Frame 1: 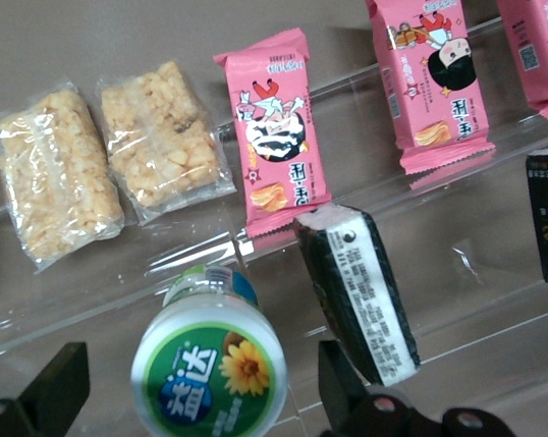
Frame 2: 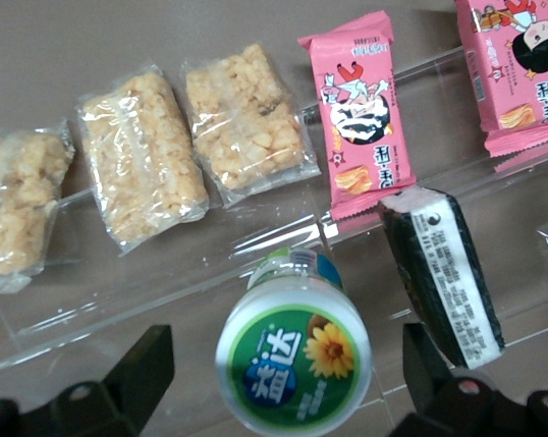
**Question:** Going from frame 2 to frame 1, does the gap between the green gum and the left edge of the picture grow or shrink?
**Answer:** shrink

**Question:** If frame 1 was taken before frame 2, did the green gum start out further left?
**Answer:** yes

